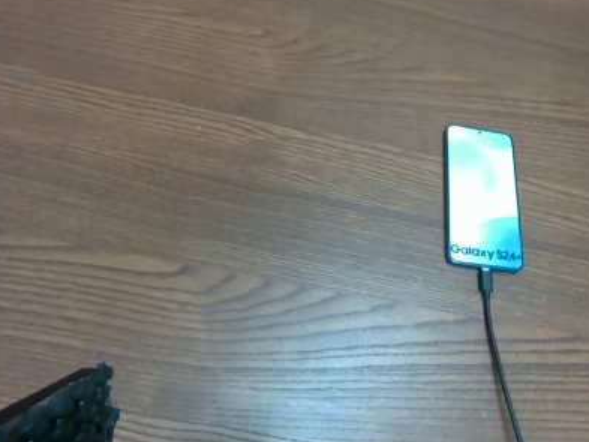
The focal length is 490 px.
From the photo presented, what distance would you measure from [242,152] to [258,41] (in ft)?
0.473

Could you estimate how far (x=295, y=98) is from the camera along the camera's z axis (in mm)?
510

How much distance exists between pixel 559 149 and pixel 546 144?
0.055 ft

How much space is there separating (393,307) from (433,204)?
4.57 inches

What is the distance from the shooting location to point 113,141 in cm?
47.0

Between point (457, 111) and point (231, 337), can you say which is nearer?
point (231, 337)

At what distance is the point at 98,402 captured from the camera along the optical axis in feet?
0.306

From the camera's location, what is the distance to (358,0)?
58.2 centimetres

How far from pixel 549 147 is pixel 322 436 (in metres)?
0.386

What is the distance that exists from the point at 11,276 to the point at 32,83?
0.194 meters

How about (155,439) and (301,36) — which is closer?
(155,439)

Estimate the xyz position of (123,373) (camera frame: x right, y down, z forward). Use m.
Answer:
(-0.129, 0.117, 0.385)

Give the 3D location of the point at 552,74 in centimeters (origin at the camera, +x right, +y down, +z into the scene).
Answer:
(31.3, -17.9, 56.1)

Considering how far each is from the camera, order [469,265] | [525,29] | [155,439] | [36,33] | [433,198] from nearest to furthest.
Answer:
[155,439], [469,265], [433,198], [36,33], [525,29]

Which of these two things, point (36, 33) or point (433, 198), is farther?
point (36, 33)

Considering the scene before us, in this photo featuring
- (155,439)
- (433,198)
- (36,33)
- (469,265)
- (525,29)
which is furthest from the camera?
(525,29)

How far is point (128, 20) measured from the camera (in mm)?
534

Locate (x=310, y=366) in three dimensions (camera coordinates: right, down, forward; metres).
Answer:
(0.014, 0.118, 0.397)

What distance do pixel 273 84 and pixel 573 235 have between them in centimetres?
34.7

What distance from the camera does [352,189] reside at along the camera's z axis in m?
0.469

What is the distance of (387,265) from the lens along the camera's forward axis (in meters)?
0.439

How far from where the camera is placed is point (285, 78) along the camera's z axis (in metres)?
0.520

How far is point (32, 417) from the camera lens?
3.14 inches
